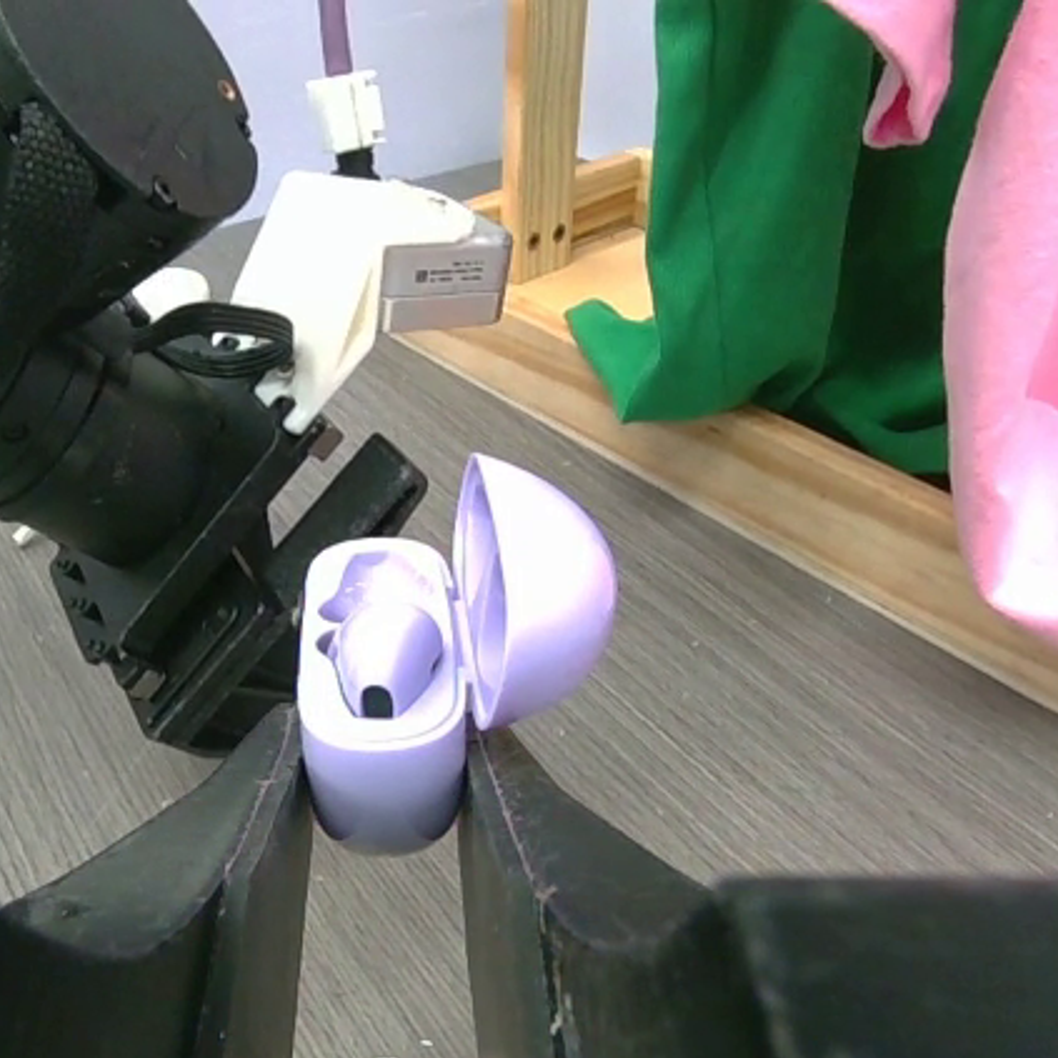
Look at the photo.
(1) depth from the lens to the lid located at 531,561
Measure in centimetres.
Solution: 11.4 centimetres
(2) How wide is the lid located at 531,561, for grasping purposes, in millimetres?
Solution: 19 millimetres
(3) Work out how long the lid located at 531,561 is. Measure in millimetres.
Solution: 30 millimetres
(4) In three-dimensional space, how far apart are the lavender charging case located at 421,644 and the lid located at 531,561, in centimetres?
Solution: 1.6 centimetres
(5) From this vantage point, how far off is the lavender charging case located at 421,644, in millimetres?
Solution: 117 millimetres
